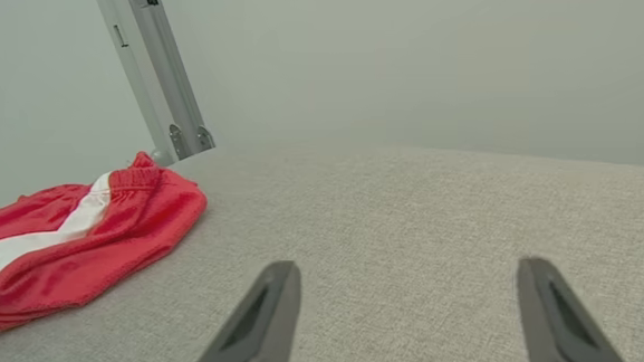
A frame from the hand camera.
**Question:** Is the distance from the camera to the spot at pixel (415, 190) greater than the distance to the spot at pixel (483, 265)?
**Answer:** Yes

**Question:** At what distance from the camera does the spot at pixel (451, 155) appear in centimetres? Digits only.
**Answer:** 49

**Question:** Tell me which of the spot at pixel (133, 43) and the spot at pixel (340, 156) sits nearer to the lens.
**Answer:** spot at pixel (340, 156)

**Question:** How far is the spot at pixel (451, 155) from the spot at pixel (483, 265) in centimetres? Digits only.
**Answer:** 19

